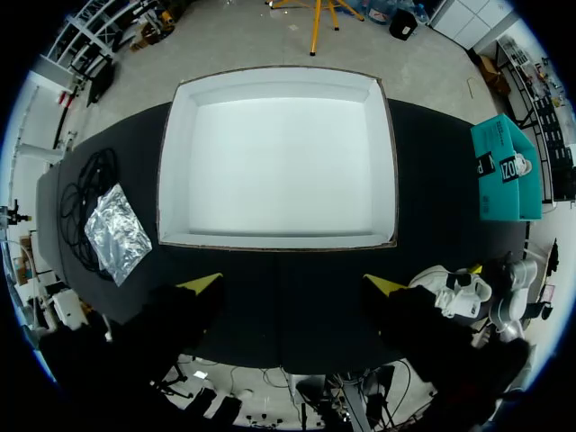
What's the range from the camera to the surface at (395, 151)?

Around 25.1 cm.

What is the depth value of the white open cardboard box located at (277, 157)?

Around 34.8 cm.

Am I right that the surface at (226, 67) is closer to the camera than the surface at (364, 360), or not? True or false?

False.

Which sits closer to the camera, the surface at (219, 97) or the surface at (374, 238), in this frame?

The surface at (374, 238).

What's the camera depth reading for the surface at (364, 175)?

Around 34.7 cm.

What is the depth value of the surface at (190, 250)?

Around 35.6 cm.

